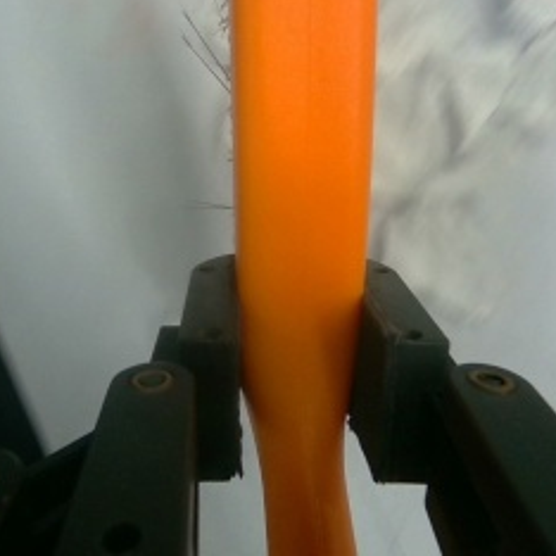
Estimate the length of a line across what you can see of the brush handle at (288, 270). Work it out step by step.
True span ≈ 2.2 cm
Edges: (236, 270), (364, 270)
Span in the image = 364 - 236 = 128 px
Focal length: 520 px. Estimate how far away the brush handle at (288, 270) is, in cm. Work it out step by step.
Distance = focal length · true span / span in the image = 520 · 2.2 / 128 = 8.9 cm
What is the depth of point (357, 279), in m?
0.088
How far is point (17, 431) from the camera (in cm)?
20.9
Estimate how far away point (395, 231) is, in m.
0.214
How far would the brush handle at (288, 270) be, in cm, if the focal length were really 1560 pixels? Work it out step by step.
Distance = focal length · true span / span in the image = 1560 · 2.2 / 128 = 26.8 cm
